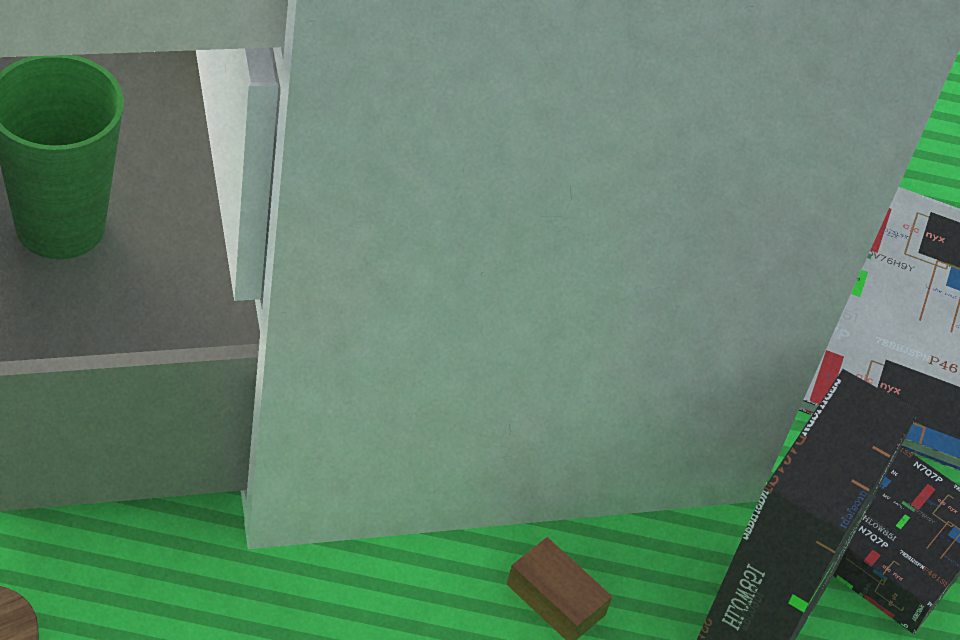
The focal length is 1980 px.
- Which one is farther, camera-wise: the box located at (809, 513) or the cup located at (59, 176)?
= cup
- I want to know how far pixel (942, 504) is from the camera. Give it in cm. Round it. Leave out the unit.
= 106
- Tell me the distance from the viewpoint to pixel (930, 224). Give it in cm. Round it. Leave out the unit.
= 122
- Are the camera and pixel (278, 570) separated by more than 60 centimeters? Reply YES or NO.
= YES
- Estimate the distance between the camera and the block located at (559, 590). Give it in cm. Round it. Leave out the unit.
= 100
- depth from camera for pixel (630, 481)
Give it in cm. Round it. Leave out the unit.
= 104
